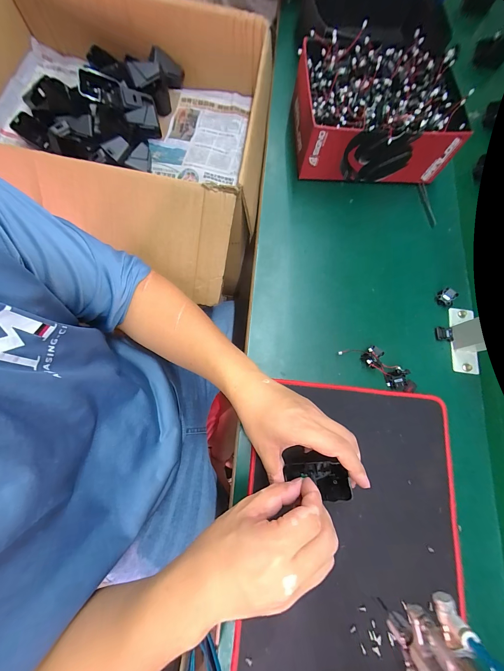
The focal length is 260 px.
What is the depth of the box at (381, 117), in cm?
43.0
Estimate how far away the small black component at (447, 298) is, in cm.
40.2
